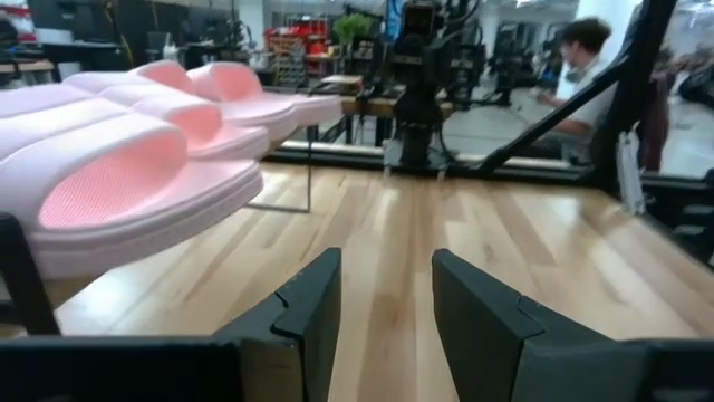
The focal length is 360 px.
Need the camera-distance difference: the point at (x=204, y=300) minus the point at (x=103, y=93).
0.131 m.
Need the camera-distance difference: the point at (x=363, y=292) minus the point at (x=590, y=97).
-0.260 m.
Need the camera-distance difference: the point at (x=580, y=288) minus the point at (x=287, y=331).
0.339 m.
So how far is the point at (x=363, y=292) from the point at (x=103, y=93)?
0.277 m.
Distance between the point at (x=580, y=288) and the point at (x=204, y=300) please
0.401 m.
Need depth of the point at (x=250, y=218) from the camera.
0.525 m.
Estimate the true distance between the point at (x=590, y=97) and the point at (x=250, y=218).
0.619 m.
